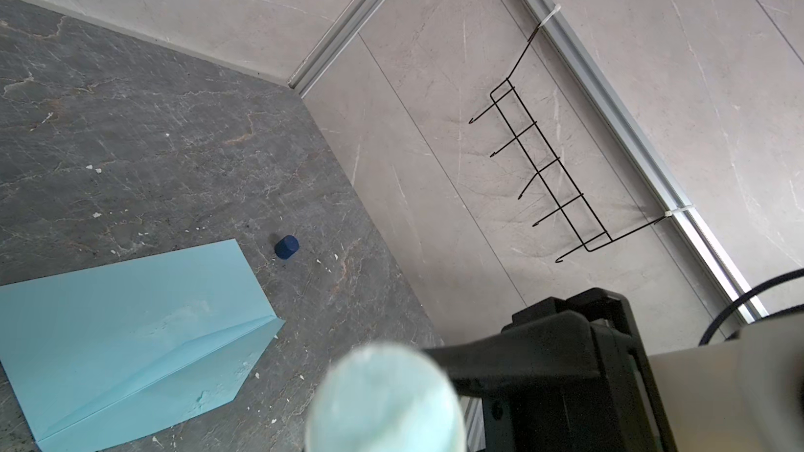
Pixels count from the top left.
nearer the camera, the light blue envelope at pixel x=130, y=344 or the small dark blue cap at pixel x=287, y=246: light blue envelope
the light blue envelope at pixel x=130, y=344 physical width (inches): 5.7
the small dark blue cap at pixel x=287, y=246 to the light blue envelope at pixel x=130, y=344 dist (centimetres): 20.9
